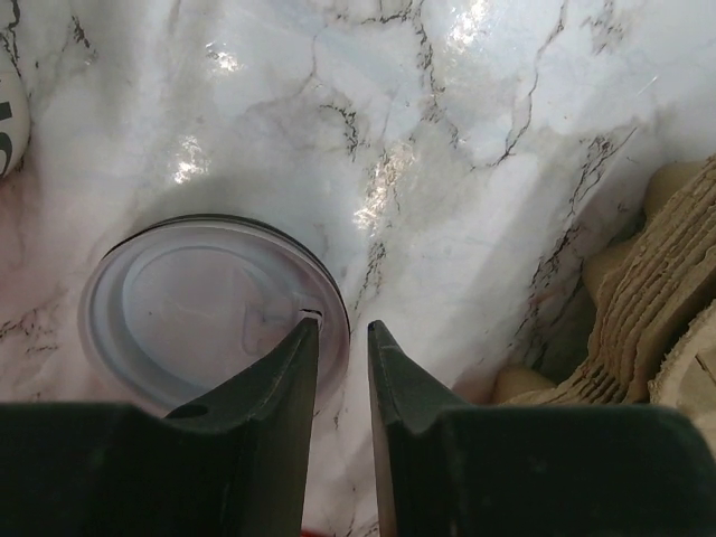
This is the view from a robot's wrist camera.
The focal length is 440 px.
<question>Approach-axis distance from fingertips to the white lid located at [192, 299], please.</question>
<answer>1.6 cm or so.</answer>
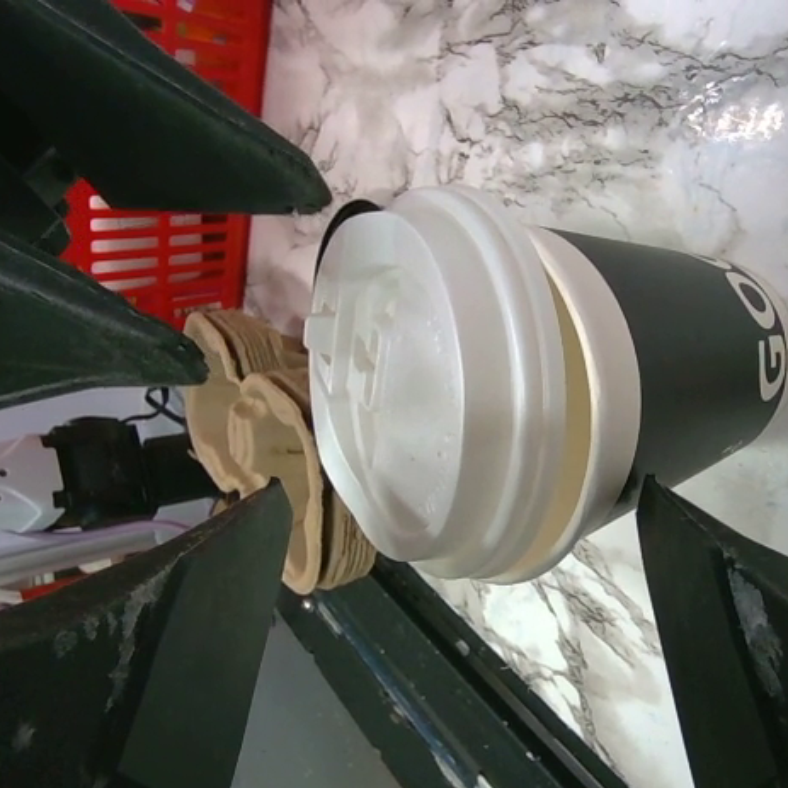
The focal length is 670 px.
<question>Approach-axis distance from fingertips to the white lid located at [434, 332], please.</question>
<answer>1.4 cm or so.</answer>
